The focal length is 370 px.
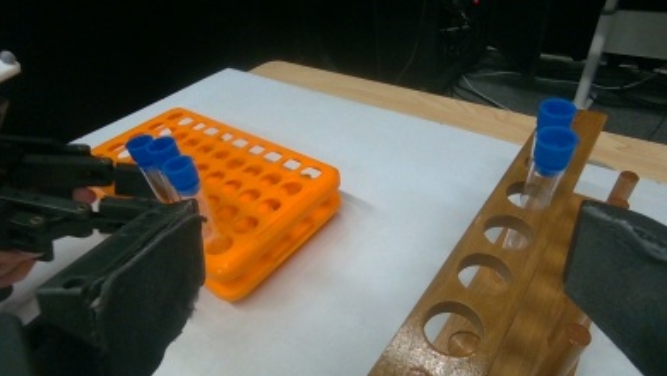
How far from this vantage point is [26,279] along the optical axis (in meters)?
0.312

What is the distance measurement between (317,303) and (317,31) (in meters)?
1.542

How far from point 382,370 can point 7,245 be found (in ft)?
0.678

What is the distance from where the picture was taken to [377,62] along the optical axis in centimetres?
159.3

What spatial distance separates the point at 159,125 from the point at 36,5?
729 millimetres

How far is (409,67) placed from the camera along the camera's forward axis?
1561 mm

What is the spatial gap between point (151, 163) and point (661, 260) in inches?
9.17

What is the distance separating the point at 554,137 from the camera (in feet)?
0.535

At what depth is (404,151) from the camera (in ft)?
1.257

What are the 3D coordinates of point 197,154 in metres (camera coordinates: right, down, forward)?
(-0.122, -0.030, 0.339)

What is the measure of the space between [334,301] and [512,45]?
5.864ft

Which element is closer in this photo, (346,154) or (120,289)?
(120,289)

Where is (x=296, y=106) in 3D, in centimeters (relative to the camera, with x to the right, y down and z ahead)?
(-4.8, -10.7, 49.3)

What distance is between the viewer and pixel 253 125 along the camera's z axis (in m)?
0.469

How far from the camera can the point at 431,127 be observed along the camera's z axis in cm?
41.3

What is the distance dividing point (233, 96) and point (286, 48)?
119.2 centimetres

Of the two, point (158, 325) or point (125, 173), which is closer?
point (158, 325)

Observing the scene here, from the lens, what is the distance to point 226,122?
487 millimetres

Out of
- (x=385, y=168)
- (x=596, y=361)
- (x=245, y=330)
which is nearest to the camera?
(x=596, y=361)

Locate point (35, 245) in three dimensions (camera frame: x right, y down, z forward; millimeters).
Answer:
(-163, 31, 207)

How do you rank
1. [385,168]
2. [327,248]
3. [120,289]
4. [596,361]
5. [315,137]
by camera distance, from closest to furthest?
[120,289] → [596,361] → [327,248] → [385,168] → [315,137]

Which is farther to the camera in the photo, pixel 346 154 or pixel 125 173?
pixel 346 154

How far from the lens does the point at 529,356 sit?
0.195 metres
